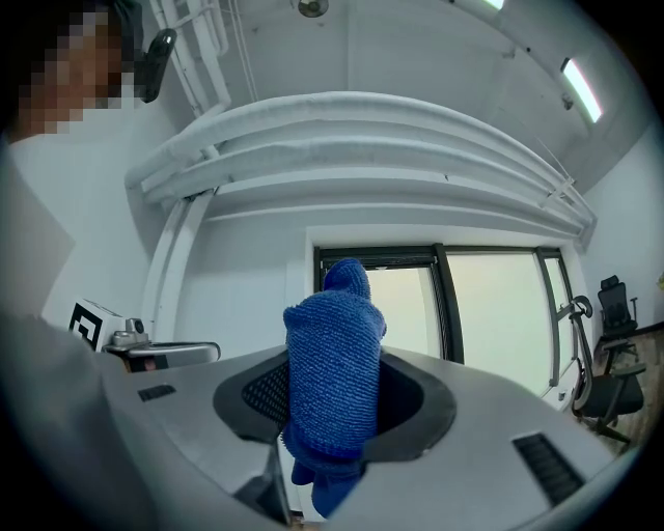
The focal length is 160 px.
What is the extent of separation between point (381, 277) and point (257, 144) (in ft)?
3.680

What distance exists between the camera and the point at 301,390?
6.4 cm

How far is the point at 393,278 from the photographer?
1115 mm

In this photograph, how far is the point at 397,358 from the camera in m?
0.072

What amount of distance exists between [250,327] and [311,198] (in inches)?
30.98

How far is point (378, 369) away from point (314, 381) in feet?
0.109

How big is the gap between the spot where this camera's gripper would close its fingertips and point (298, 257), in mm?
700

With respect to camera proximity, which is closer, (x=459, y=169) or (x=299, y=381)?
(x=299, y=381)

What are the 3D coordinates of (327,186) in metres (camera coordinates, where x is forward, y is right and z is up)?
(0.862, -0.039, 0.466)

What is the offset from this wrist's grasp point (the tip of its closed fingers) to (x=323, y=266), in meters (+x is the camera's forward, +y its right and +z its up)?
(0.944, -0.066, 0.050)

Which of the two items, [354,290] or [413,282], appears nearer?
[354,290]

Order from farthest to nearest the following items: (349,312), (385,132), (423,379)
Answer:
(385,132)
(349,312)
(423,379)

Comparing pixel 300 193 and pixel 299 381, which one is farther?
pixel 300 193

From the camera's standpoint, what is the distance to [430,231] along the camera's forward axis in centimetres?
91.7

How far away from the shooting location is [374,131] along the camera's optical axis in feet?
1.871

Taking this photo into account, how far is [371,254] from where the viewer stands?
43.23 inches

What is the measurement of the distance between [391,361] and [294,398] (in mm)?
53

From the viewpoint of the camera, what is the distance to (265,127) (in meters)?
0.477

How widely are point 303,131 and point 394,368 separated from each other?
0.848 meters

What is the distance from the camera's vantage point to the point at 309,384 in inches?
2.51

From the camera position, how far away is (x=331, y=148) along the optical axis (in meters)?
0.613

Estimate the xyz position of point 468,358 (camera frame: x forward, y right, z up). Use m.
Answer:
(0.848, 0.995, -0.688)

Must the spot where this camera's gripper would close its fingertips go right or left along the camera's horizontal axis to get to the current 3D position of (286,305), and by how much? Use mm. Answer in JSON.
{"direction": "left", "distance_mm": 211}

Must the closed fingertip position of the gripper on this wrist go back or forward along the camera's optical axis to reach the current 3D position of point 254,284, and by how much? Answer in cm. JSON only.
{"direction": "forward", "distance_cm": 63.5}

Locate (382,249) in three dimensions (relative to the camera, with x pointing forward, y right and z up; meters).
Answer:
(1.112, 0.351, 0.117)

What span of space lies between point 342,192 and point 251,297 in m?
0.786

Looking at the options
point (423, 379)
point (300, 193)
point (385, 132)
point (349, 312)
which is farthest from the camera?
point (300, 193)
